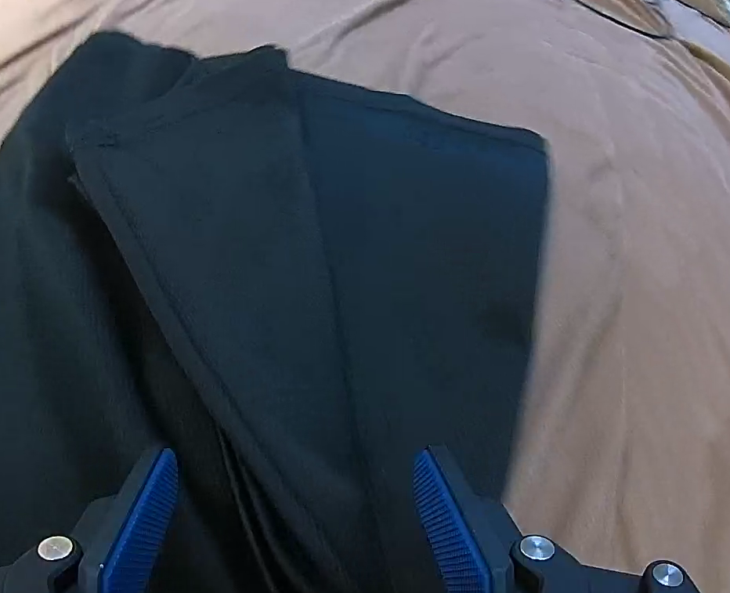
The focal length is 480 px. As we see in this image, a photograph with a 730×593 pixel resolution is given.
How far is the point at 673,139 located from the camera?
27.5cm

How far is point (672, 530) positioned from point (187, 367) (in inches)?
7.70

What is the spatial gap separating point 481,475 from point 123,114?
225 mm

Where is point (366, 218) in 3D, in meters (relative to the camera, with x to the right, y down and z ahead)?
(0.001, -0.032, 0.201)

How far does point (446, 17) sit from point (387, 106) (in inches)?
5.72

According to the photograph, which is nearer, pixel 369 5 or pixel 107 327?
pixel 107 327

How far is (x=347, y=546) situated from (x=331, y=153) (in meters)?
0.163

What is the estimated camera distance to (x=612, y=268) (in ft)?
0.698

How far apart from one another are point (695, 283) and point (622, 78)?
0.179m

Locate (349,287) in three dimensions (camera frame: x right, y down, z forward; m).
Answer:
(-0.006, -0.003, 0.184)

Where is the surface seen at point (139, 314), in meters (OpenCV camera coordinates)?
(-0.082, 0.006, 0.167)

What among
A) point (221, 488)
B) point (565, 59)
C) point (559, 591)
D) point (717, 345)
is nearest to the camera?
point (559, 591)

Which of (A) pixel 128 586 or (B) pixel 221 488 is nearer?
(A) pixel 128 586

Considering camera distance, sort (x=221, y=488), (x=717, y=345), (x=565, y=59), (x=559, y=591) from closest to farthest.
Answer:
(x=559, y=591) → (x=221, y=488) → (x=717, y=345) → (x=565, y=59)

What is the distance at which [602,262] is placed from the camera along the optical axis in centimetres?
21.4

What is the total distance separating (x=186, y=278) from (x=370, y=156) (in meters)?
0.101

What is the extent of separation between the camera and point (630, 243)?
0.223 meters

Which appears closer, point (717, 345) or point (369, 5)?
point (717, 345)

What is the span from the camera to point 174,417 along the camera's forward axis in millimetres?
152

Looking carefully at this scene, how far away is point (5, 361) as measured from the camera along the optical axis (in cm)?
15.7

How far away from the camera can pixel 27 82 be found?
10.47 inches

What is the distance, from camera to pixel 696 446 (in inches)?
6.75

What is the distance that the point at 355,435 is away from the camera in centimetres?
15.5
